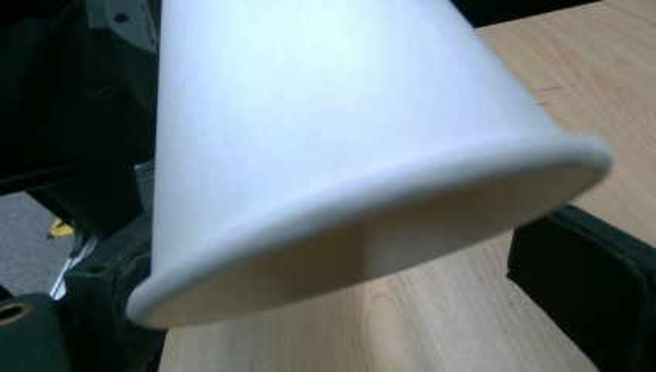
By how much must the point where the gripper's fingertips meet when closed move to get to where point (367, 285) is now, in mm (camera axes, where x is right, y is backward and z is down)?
(14, -83, 52)

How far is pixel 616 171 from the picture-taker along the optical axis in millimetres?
222

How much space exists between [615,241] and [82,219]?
0.453 meters

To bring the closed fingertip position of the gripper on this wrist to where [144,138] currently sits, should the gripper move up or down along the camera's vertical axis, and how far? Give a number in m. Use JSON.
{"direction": "up", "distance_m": 0.047}

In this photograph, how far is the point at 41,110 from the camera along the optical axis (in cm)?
25.4

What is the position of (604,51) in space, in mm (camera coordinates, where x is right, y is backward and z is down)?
(267, -322, -129)

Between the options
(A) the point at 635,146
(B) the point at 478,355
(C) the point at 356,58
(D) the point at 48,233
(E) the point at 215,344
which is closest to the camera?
(C) the point at 356,58

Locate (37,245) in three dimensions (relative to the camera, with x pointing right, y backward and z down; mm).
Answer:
(-881, -1015, 183)

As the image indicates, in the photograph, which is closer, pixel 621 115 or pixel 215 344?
pixel 215 344

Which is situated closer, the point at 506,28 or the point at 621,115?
the point at 621,115

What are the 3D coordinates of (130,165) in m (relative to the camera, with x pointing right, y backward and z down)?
(-0.192, -0.327, -0.020)

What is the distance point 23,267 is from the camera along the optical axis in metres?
0.964

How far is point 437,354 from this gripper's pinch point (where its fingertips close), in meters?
0.102

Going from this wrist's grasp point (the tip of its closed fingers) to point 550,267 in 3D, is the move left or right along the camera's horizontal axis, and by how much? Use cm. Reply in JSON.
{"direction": "right", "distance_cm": 4.2}

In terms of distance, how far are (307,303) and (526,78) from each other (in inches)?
11.29

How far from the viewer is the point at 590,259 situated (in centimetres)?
6.6

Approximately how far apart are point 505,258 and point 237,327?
0.520ft

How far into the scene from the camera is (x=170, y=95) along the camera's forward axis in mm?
62

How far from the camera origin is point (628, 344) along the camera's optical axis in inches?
2.37

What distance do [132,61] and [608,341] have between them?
4.49 inches

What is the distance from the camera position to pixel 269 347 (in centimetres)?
18.0

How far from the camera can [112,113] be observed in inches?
10.22

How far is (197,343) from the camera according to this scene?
188 millimetres

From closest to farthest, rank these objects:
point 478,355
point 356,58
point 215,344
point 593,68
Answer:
point 356,58
point 478,355
point 215,344
point 593,68

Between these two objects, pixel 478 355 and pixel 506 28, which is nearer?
pixel 478 355

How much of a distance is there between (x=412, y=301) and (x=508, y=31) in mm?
354

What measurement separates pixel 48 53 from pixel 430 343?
0.994 feet
